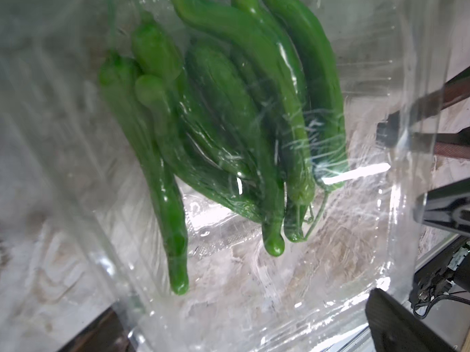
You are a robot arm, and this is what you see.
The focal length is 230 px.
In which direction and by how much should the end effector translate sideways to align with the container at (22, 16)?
Left: 8.7 centimetres
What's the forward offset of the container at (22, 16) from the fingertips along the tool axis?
3.8 centimetres
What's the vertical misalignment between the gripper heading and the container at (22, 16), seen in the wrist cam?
Up: 9.8 centimetres
